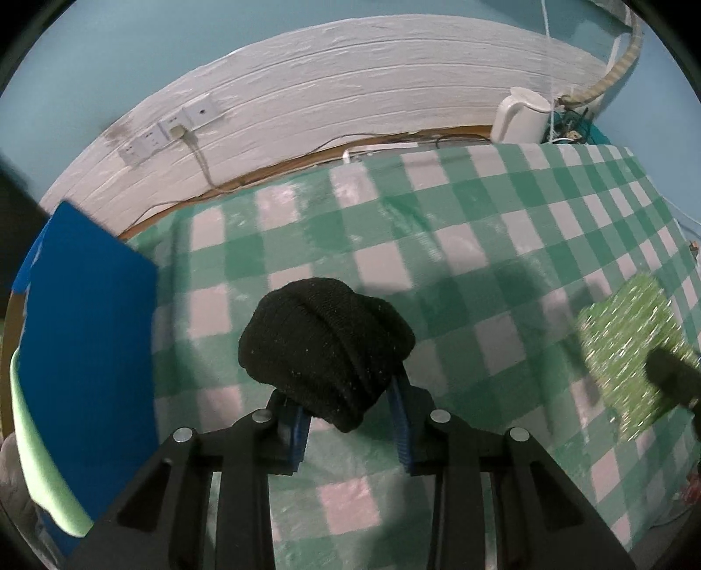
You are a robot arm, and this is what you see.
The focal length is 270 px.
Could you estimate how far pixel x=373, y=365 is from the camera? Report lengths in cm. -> Around 9.4 cm
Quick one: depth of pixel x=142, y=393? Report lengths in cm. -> Around 14.1 cm
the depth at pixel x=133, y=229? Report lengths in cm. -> Around 76.1 cm
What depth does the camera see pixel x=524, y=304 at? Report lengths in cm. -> Around 16.1 cm
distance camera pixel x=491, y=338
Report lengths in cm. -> Around 15.6 cm
